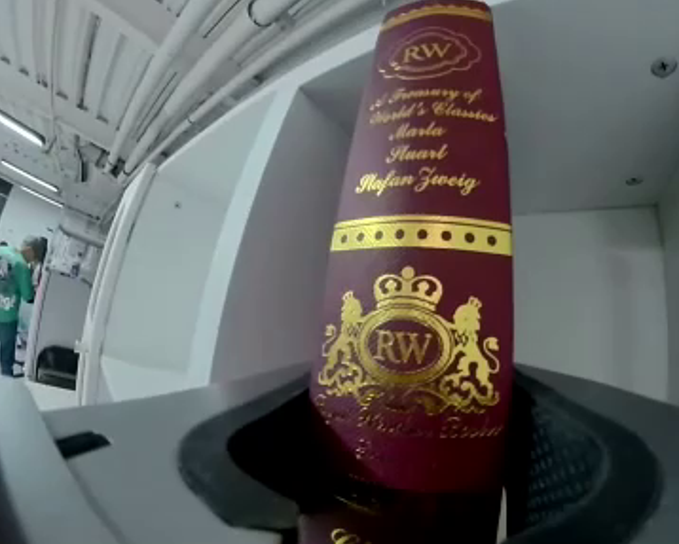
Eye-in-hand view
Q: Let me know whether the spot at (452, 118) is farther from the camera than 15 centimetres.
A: No
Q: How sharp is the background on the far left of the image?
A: It looks somewhat blurry and low in detail.
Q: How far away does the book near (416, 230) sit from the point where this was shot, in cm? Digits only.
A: 6.7
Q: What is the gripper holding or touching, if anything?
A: A dark red book with gold lettering
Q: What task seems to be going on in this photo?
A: Handling a book at a shelf
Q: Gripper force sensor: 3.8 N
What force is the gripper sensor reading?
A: 3.8 N
